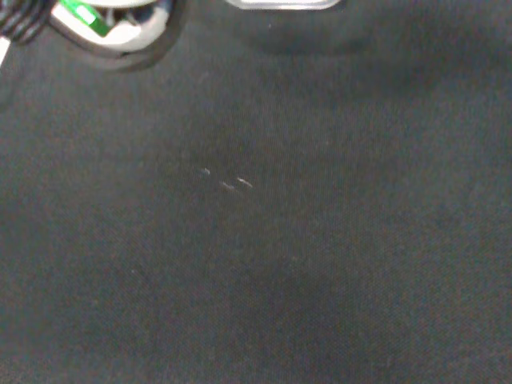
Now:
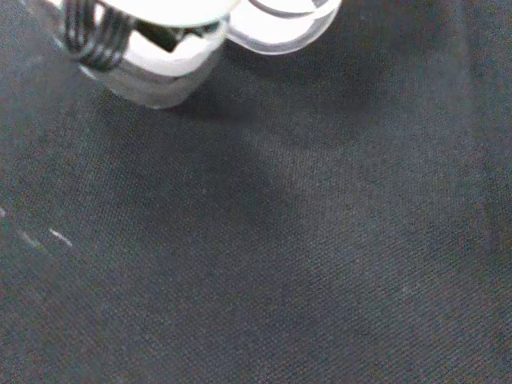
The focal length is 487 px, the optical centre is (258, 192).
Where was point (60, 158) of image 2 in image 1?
[233, 135]
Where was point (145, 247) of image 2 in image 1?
[295, 183]
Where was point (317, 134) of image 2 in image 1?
[402, 90]
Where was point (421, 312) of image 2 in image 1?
[490, 203]
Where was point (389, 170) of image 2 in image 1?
[460, 108]
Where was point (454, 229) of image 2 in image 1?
out of view
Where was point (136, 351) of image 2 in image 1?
[301, 244]
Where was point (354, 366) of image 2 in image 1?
[444, 241]
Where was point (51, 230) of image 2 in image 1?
[238, 178]
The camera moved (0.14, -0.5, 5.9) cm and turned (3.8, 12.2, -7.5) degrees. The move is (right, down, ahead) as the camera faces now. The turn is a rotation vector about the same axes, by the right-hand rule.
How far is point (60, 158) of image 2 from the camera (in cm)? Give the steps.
In image 1: (233, 135)
Lens distortion: small
Without the rotation = (233, 135) rotated by (-3.8, -12.2, 7.5) degrees = (133, 156)
Shift in x = 133 - 60 = 73 px
Pixels from centre = 133 - 258 = -125 px
Depth = (focal length · move right - pixels from centre · move ahead) / shift = (487 · 0.14 - (-125) · 5.9) / 73 = (68.18 - (-737.5)) / 73 = 805.68 / 73 = 11.0 cm
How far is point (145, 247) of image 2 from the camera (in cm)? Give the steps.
In image 1: (295, 183)
Lens distortion: small
Without the rotation = (295, 183) rotated by (-3.8, -12.2, 7.5) degrees = (190, 213)
Shift in x = 190 - 145 = 45 px
Pixels from centre = 190 - 258 = -68 px
Depth = (focal length · move right - pixels from centre · move ahead) / shift = (487 · 0.14 - (-68) · 5.9) / 45 = (68.18 - (-401.2)) / 45 = 469.38 / 45 = 10.4 cm
